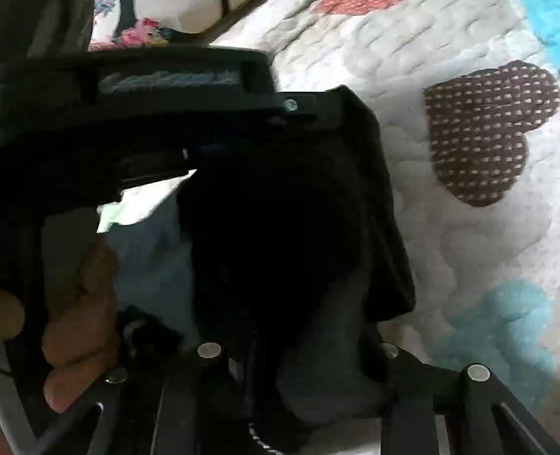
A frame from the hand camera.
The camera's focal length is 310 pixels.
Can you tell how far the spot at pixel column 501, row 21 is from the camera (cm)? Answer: About 10.8 cm.
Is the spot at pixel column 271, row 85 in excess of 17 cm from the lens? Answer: No.
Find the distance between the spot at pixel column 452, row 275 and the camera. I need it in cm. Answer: About 10.5 cm.
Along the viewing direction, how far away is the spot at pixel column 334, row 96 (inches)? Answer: About 5.0 in.
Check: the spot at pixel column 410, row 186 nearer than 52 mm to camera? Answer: No.
